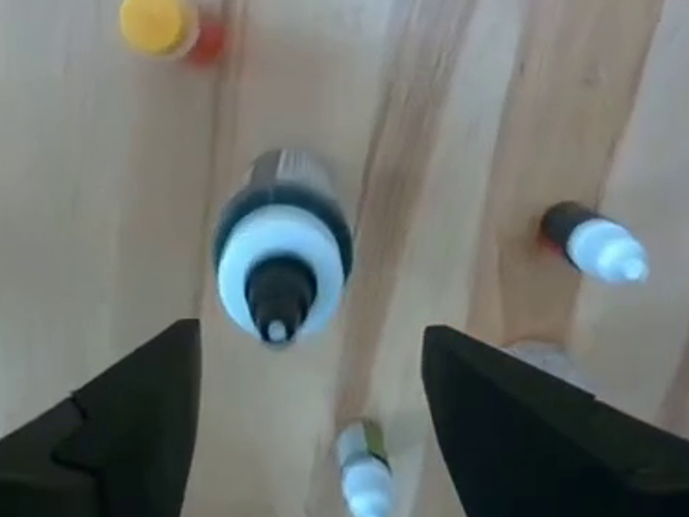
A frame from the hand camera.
- the white cap seen at (284, 256) distance from lens (millimetres): 120
- depth reading for pixel (426, 113) (millimetres): 213
- pixel (95, 17) camera depth (millimetres): 193
- more distant: pixel (232, 123) or pixel (262, 304): pixel (232, 123)
